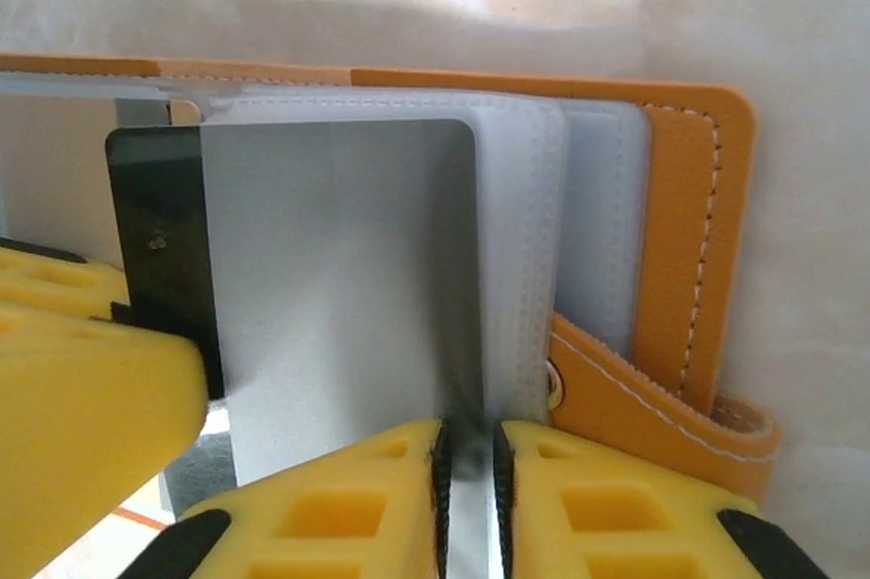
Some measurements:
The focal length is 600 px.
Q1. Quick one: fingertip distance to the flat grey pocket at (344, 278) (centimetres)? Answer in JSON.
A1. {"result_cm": 3.4}

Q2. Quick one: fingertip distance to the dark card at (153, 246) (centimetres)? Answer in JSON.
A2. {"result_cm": 5.9}

